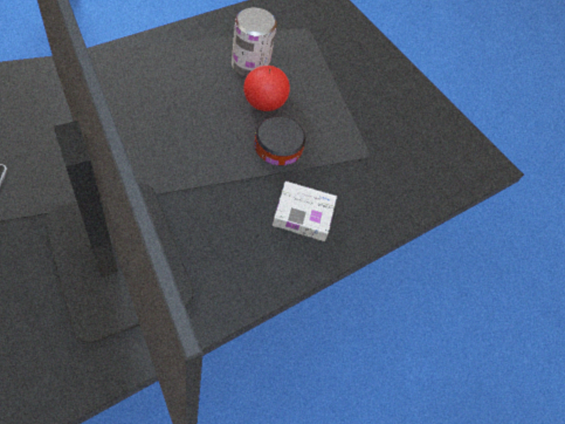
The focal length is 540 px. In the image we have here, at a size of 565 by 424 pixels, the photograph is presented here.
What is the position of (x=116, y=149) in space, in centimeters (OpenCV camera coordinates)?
(-9.0, -3.4, 28.3)

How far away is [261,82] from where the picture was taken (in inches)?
35.61

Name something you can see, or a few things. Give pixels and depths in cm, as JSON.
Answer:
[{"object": "can", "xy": [280, 141], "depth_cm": 88.9}, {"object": "monitor", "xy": [75, 265], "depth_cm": 75.1}, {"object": "box", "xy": [304, 211], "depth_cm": 83.8}]

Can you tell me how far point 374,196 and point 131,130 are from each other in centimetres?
42.7

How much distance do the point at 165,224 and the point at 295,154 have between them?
0.24 meters

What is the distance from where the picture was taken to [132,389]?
694 mm

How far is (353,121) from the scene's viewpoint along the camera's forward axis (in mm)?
983

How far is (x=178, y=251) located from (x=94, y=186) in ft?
0.80

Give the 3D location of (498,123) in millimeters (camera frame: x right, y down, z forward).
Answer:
(793, -327, 2009)

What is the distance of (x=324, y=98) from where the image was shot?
1.00 meters

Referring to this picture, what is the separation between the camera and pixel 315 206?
2.775ft

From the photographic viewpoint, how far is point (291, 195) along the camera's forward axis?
2.791ft

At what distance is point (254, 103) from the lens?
92.7 cm

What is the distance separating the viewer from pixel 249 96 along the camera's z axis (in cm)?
92.2
